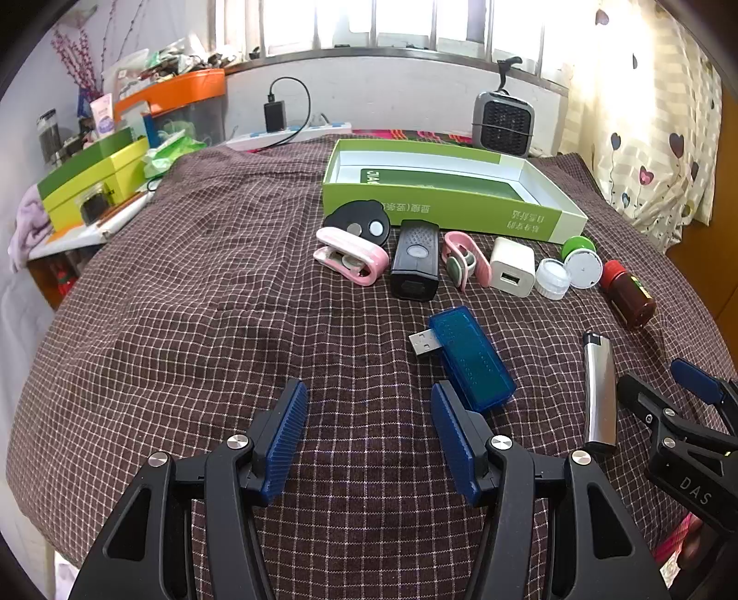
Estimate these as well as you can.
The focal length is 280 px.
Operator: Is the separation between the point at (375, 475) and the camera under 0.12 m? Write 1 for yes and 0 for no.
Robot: 1
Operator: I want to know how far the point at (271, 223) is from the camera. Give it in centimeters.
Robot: Approximately 22.9 cm.
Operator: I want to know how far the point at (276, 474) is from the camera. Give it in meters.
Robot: Approximately 0.070 m.
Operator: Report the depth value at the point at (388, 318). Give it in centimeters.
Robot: Approximately 15.2 cm.
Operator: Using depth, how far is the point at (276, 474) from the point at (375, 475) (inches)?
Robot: Approximately 1.7 in.
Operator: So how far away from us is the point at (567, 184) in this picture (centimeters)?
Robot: Approximately 34.4 cm.
